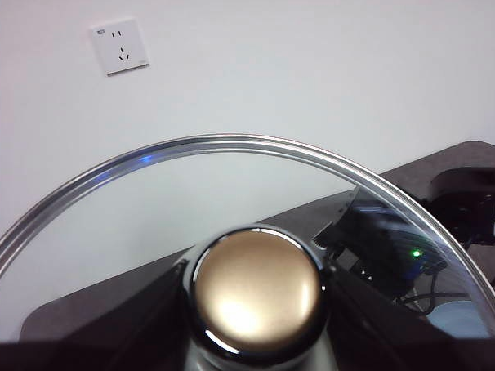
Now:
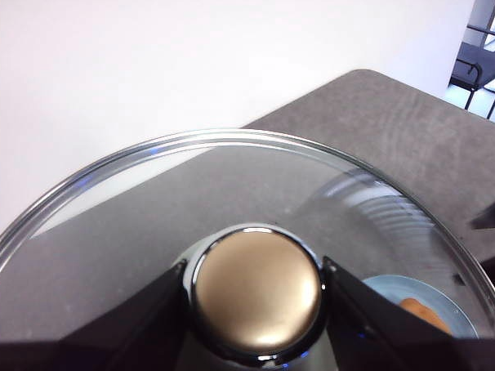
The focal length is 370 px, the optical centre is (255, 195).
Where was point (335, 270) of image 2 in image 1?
on the gripper
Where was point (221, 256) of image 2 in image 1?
moved
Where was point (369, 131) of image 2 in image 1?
hidden
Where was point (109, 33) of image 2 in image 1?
[264, 108]
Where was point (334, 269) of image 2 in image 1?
on the gripper
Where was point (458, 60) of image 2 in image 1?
out of view
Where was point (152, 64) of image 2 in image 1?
[290, 130]
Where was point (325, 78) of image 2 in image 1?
[436, 147]
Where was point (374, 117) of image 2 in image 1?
hidden
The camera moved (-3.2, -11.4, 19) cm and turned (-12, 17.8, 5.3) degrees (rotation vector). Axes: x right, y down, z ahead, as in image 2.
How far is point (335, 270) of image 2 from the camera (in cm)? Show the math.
Match in image 1: it moves with the camera, so can't triangulate
Estimated depth ≈ 11.6 cm
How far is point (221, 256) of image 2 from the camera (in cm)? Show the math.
Match in image 1: it moved, so can't triangulate
Estimated depth ≈ 10.9 cm
